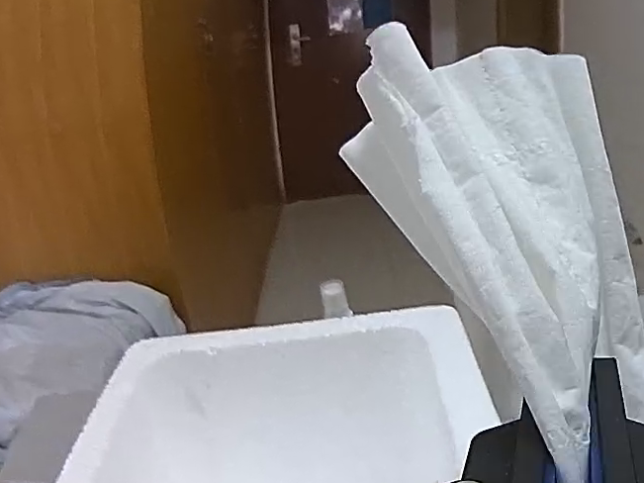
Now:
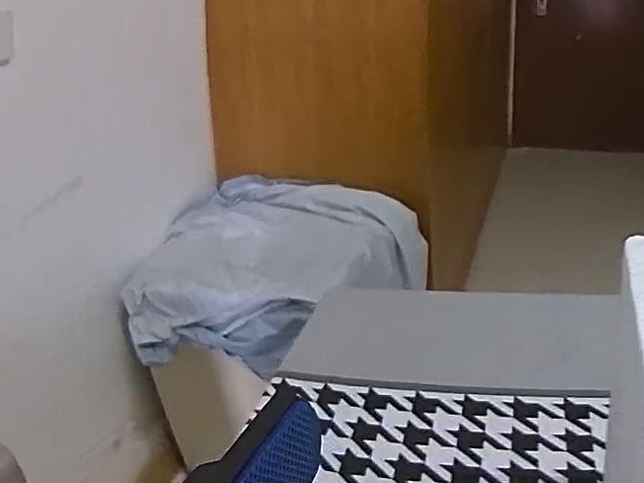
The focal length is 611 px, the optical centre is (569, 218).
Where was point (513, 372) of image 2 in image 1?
hidden
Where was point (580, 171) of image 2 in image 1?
[354, 216]
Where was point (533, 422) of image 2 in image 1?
out of view
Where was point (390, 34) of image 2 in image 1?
[115, 120]
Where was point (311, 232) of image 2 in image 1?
[73, 332]
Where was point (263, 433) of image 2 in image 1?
on the gripper
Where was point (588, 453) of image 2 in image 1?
out of view
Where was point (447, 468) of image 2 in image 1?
out of view
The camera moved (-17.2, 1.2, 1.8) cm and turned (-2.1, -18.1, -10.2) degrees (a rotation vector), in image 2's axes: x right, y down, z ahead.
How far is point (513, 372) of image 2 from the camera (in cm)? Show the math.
In image 1: hidden, so can't triangulate
Estimated depth ≈ 45.7 cm
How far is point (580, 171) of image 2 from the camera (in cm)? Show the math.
In image 1: (354, 216)
Lens distortion: too large to triangulate
Estimated depth ≈ 358.5 cm
